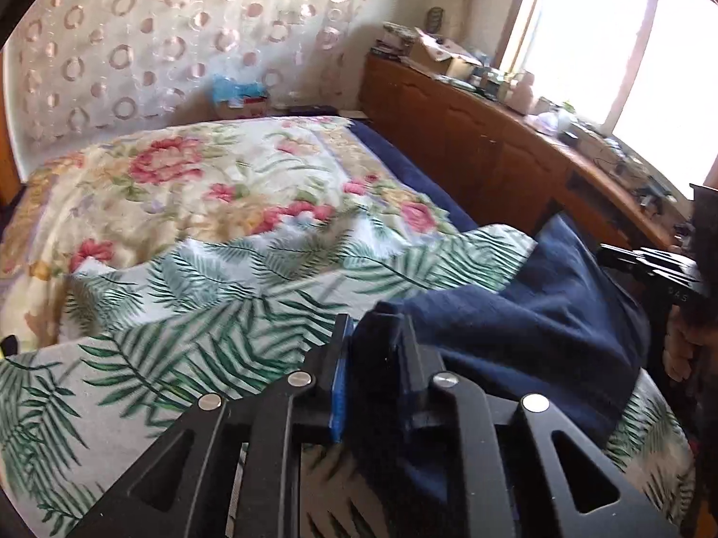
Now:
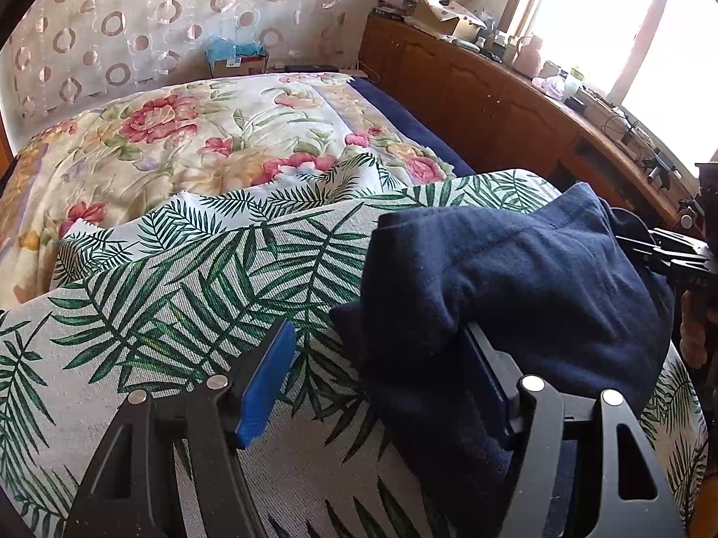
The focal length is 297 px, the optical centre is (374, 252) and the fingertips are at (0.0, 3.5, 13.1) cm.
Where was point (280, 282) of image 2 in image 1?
[275, 345]
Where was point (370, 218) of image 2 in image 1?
[351, 289]
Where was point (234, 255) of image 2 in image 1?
[238, 322]
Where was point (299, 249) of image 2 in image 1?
[291, 317]
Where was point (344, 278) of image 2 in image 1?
[326, 342]
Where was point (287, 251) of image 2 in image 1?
[281, 319]
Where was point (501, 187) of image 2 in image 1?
[476, 247]
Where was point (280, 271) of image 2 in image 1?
[275, 336]
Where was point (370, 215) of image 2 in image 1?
[350, 286]
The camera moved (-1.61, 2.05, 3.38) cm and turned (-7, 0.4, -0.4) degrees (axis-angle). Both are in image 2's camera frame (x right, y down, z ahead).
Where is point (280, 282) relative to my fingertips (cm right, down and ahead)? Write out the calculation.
Match in image 1: (275, 345)
Lens distortion: too large to triangulate
Estimated depth ≈ 13.7 cm
Right of the camera ≈ -4.5 cm
Down from the camera ≈ 1.4 cm
From the fingertips = (right, down, depth) - fingertips = (-4.5, 1.4, 13.7) - (0.0, 3.5, 13.1) = (-4.5, -2.1, 0.6) cm
If I closed now, would that point be between the fingertips? maybe
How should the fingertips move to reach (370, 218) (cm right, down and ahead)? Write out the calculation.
Match in image 1: (351, 289)
Lens distortion: small
Without the rotation = (351, 289) rotated by (7, -0.4, 0.4) degrees = (349, 252)
Disparity in y = 252 - 218 = 34 px
Pixels from centre = 252 - 252 = 0 px
Depth = (focal length × move down - pixels from centre × move ahead) / disparity = (297 × 2.05 - 0 × 3.38) / 34 = (608.85 - 0) / 34 = 608.85 / 34 = 17.9 cm
Right of the camera = (x - centre x) × depth / focal length = (370 - 374) × 17.9 / 297 = -0.2 cm
Down from the camera = (y - centre y) × depth / focal length = (218 - 252) × 17.9 / 297 = -2.0 cm
From the fingertips = (right, down, depth) - fingertips = (-0.2, -2.0, 17.9) - (0.0, 3.5, 13.1) = (-0.2, -5.5, 4.8) cm
If I closed now, would that point be between the fingertips? no
